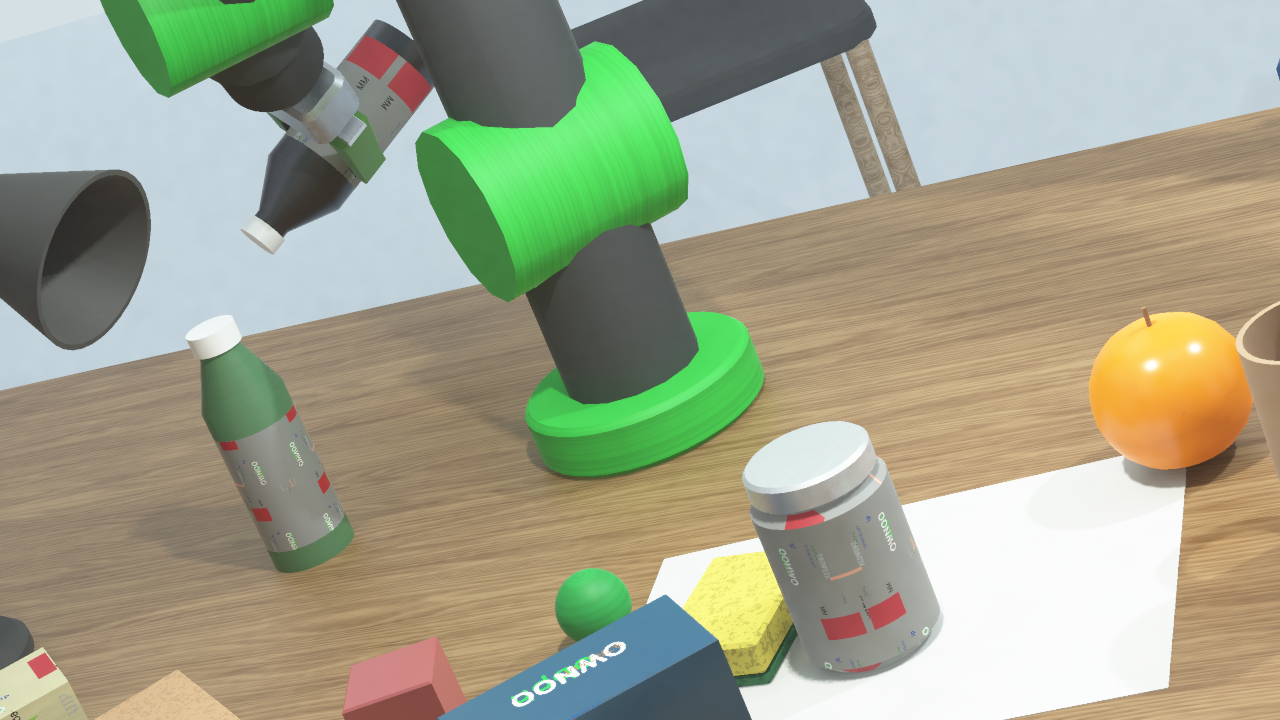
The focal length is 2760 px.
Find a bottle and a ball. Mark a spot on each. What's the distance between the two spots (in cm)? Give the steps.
Bottle: at (267, 451), depth ≈ 162.6 cm
Ball: at (591, 602), depth ≈ 140.4 cm
Offset in the image plane ≈ 20.7 cm
Depth offset = 162.6 - 140.4 = 22.2 cm
Total distance = √(offset in the image plane² + depth offset²) = √(20.7² + 22.2²) = 30.4 cm
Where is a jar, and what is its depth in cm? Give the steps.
Location: (840, 547)
Edge pixels: (794, 431), (887, 664)
Apparent size = √((887 - 794)² + (664 - 431)²) = 251 px
Real size ≈ 11.8 cm
Distance from the camera = focal length × real size / apparent size = 2760 × 11.8 / 251 = 129.8 cm
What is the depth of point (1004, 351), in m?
1.567
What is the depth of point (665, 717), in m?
1.238
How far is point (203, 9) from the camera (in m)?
1.715
